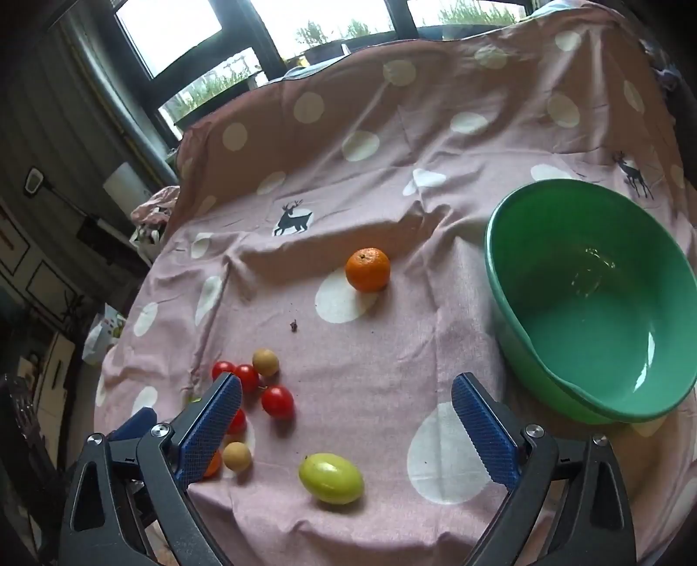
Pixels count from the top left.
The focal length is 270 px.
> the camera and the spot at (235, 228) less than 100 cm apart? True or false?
true
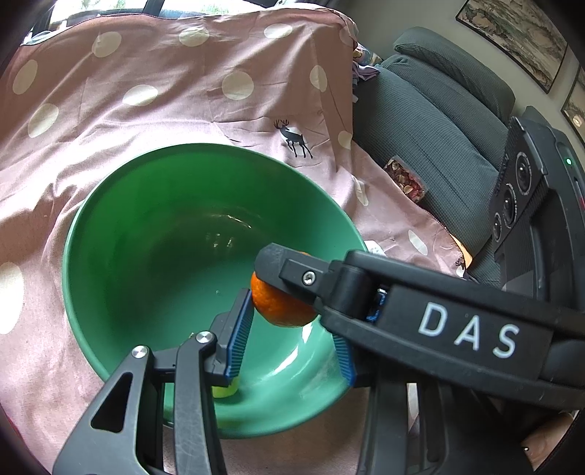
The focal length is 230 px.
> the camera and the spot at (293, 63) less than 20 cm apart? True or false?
false
